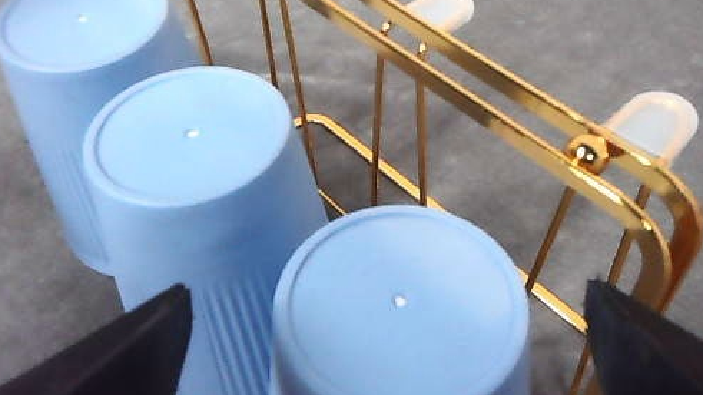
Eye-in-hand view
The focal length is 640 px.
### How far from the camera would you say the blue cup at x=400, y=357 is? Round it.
approximately 5 inches

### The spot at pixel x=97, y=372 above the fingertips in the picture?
no

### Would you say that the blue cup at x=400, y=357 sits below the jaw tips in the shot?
yes

